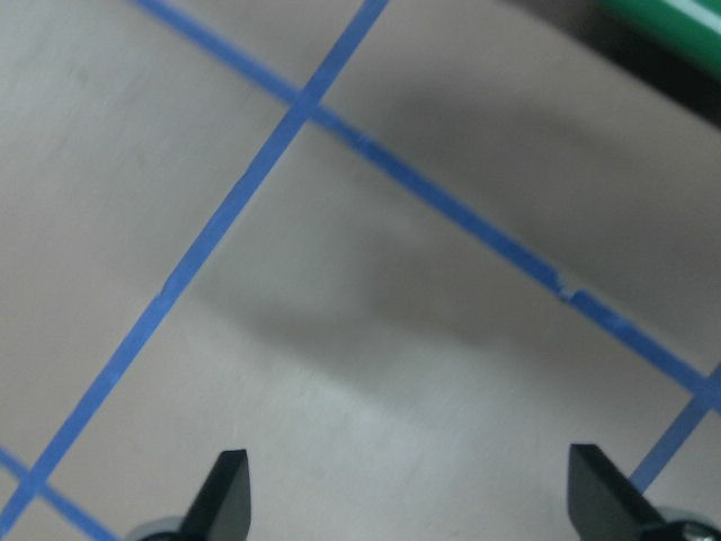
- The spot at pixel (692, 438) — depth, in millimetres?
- 249 mm
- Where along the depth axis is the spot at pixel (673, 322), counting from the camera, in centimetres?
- 24.9 cm
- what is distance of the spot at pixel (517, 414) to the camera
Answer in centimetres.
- 25.4 cm
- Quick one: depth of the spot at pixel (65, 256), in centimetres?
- 26.7 cm
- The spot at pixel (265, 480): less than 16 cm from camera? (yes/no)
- No
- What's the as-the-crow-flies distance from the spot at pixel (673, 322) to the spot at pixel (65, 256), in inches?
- 11.9 in
